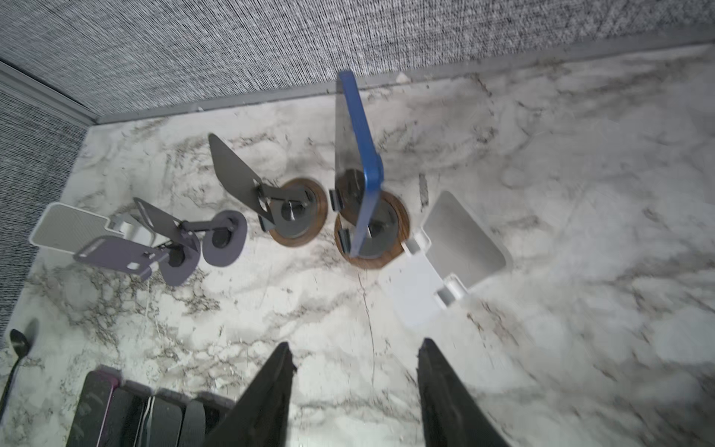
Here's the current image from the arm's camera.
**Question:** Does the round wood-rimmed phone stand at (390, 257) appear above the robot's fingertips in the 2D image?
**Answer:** yes

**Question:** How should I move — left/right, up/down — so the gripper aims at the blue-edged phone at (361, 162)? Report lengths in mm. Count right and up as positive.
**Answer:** (8, 56)

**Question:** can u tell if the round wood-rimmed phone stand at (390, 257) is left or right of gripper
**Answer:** right

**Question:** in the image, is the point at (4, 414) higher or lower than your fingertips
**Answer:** lower

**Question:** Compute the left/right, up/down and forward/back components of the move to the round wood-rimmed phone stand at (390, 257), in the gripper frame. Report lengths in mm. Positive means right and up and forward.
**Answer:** (51, -82, 171)

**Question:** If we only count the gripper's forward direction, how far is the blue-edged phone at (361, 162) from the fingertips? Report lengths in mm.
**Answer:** 49

